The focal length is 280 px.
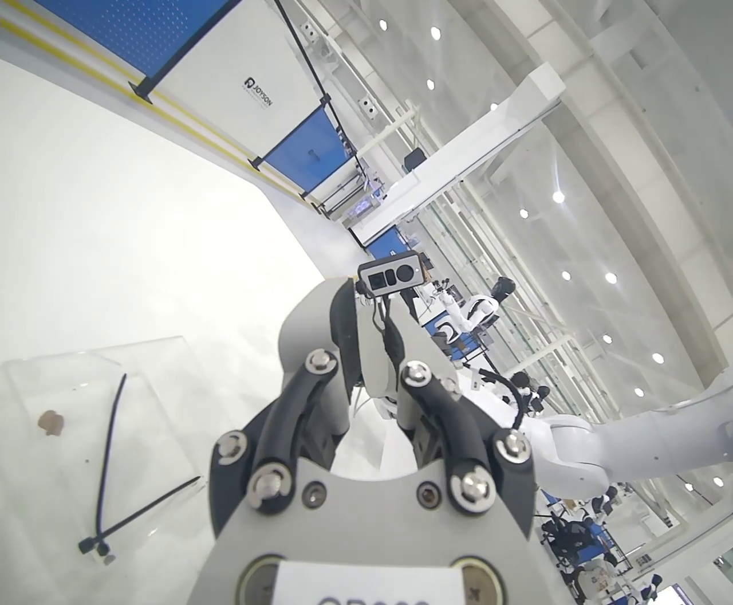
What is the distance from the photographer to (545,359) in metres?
5.53

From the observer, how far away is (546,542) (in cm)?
372.9

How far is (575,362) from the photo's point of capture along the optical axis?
211.50 inches

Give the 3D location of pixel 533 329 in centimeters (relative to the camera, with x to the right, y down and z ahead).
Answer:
(334.9, 57.4, 566.9)

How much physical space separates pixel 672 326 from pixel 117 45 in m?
6.90

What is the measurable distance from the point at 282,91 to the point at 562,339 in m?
6.10

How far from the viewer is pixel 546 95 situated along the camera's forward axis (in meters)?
3.12

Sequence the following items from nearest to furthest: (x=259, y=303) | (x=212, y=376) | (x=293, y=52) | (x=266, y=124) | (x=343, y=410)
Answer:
(x=343, y=410) < (x=212, y=376) < (x=259, y=303) < (x=293, y=52) < (x=266, y=124)

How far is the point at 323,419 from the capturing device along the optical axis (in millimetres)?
85

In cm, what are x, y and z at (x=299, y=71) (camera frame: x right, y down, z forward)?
(-69.0, -213.9, 244.2)

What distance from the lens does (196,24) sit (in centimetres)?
162.0

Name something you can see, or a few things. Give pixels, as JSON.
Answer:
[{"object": "clear tray", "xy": [161, 412]}, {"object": "zip tie", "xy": [110, 441]}]

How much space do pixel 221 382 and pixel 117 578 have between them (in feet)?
0.46

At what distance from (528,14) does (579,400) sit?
250.29 inches

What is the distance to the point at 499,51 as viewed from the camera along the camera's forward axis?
349.4cm

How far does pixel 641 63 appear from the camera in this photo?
253.4 cm

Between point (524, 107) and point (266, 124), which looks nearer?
point (266, 124)
